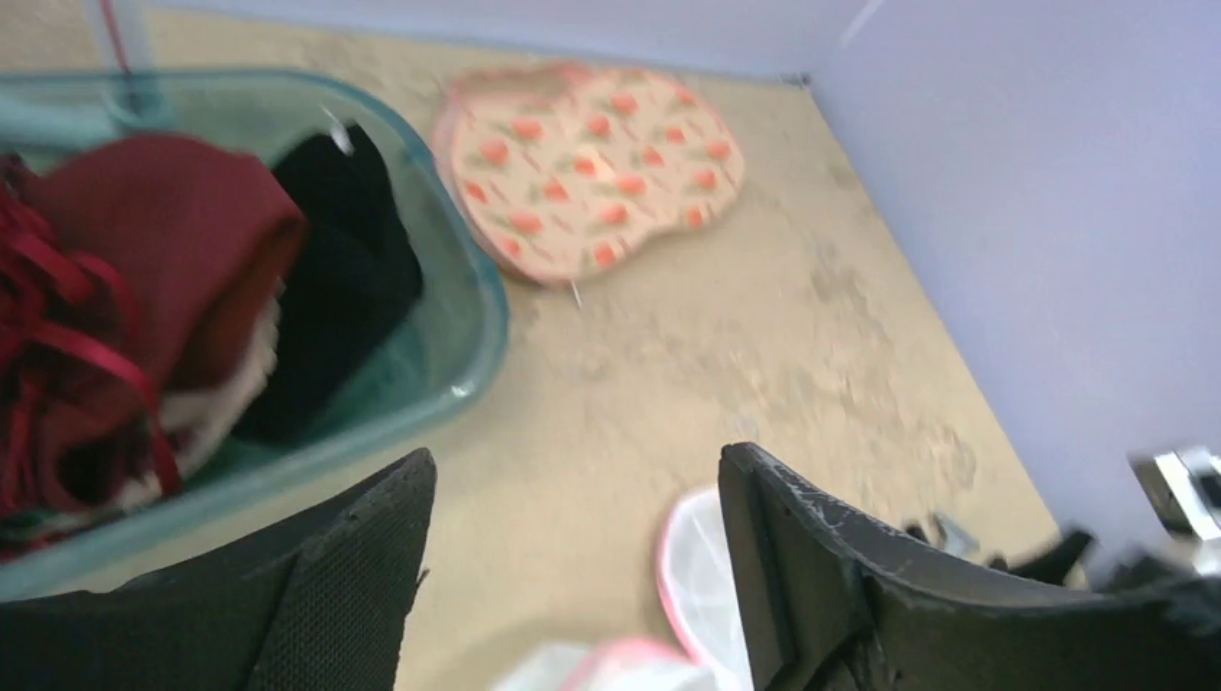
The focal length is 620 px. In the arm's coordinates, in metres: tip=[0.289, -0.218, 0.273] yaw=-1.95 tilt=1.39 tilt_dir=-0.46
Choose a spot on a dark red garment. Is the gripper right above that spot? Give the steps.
Dark red garment: pixel (176, 208)
Spot straight below the gripper: (416, 608)
Error right in the picture ≈ -0.154 m
Error up in the picture ≈ 0.151 m
Picture right, in the arm's axes = (cos(yaw), sin(yaw)) = (cos(-1.95), sin(-1.95)) = (-0.370, -0.929)
Picture up, in the arm's axes = (-sin(yaw), cos(yaw)) = (0.929, -0.370)
Move = error right × picture right + error up × picture up = -0.154 × (-0.370, -0.929) + 0.151 × (0.929, -0.370) = (0.197, 0.087) m
New position = tip + move = (0.289, -0.218) + (0.197, 0.087) = (0.486, -0.131) m
Length of the move = √(0.197² + 0.087²) = 0.215 m
Lined up (within 0.02 m)? 0.215 ≥ 0.02, so no
